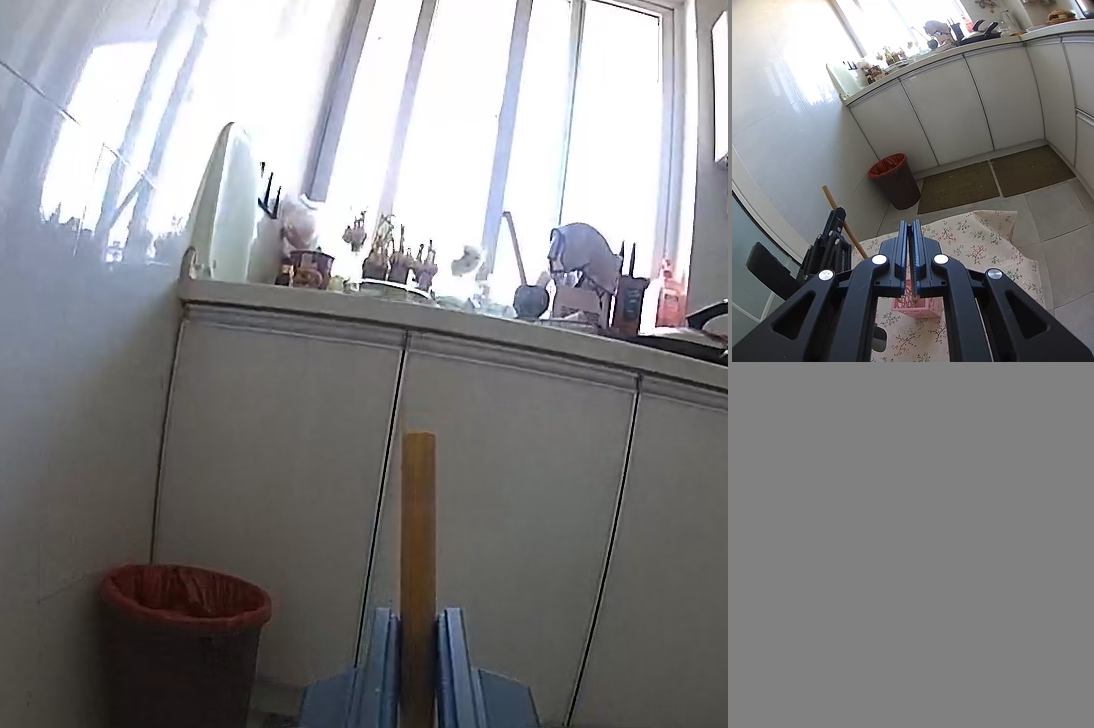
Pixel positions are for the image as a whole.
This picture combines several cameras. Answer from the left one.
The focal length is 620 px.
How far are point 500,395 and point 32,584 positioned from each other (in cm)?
76.1

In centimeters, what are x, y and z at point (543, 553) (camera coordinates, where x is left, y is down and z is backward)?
(-30.0, 31.2, -96.5)

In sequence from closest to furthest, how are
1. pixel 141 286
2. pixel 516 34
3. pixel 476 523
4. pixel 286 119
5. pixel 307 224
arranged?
pixel 141 286 → pixel 476 523 → pixel 286 119 → pixel 307 224 → pixel 516 34

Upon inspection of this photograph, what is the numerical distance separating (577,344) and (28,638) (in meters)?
0.933

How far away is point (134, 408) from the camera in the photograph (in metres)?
0.940

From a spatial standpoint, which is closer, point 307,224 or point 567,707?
point 567,707

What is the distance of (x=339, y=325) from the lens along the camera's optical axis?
1035 mm

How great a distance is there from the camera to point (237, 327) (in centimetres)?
105.5

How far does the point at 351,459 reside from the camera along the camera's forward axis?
1013 millimetres

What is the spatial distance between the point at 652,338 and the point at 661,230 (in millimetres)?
653

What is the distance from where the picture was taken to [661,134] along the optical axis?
1.709 metres

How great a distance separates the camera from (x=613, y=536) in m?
0.955

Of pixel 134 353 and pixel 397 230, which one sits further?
pixel 397 230

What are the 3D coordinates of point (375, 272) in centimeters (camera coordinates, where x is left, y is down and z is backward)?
(-2.8, -24.6, -164.3)

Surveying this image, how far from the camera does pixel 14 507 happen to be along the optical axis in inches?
25.16

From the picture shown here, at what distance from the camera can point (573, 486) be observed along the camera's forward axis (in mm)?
970

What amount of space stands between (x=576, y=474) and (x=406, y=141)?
1.190 m

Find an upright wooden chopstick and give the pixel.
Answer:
(419, 543)
